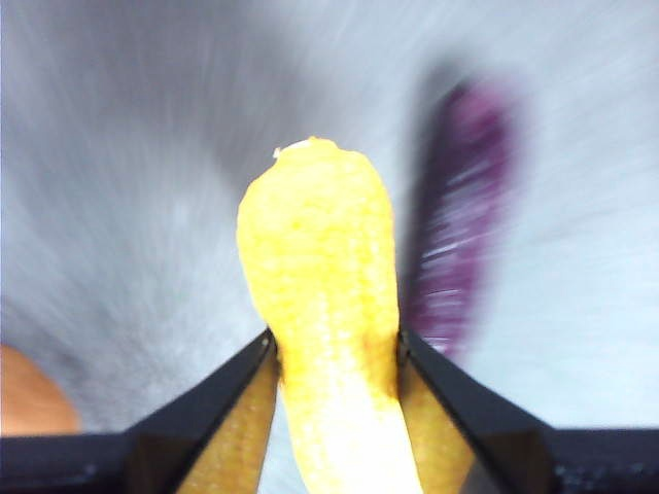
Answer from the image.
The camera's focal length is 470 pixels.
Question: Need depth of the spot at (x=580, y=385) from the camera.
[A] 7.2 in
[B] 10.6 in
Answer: B

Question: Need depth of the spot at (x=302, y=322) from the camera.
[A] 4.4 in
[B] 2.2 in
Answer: A

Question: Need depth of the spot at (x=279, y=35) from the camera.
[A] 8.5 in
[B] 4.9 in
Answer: A

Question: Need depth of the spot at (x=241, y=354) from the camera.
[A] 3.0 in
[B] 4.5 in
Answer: B

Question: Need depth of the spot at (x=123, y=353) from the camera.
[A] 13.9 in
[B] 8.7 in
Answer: B

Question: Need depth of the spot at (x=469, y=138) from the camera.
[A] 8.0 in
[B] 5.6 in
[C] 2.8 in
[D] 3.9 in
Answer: A

